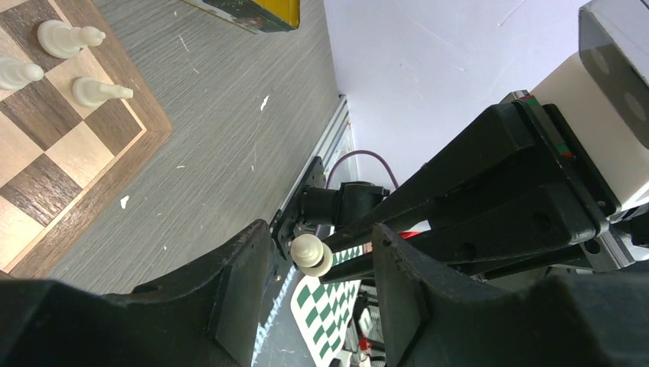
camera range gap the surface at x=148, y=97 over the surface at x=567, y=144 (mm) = 116
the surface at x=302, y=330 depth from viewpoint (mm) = 625
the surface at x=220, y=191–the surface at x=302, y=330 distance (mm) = 376
